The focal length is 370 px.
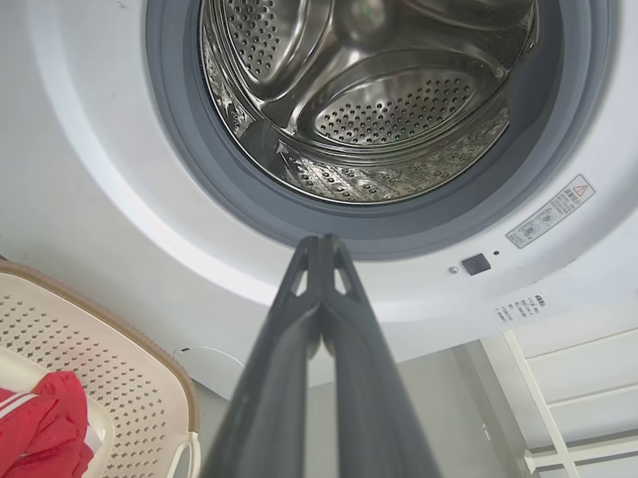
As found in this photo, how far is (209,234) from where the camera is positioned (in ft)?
1.302

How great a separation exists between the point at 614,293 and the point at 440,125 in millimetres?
437

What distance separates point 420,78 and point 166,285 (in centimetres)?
52.5

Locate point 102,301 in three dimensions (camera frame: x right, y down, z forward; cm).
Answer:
(-26.7, 7.7, 46.4)

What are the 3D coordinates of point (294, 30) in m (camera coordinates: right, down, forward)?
(-0.043, -0.347, 0.606)

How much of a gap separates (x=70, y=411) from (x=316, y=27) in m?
0.618

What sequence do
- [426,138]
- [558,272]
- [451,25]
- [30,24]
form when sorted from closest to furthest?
1. [30,24]
2. [558,272]
3. [451,25]
4. [426,138]

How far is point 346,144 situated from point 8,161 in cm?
52.2

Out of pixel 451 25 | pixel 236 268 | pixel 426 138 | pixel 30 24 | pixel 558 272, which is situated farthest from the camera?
pixel 426 138

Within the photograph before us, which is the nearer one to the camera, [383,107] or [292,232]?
[292,232]

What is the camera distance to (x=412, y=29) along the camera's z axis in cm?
57.9

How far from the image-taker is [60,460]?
1.190ft

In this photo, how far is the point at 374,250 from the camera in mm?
379

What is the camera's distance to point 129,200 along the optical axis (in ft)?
1.207

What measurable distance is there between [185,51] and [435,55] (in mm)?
462

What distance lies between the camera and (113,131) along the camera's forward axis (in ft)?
1.088

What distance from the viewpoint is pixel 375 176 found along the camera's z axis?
2.275 feet

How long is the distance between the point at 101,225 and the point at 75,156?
79mm

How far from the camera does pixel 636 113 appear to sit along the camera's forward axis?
26.0 centimetres

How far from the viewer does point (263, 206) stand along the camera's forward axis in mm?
373

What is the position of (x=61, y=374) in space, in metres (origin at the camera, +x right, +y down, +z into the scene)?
(-0.297, 0.156, 0.434)

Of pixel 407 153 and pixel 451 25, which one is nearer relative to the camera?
pixel 451 25

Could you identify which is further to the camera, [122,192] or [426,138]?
[426,138]
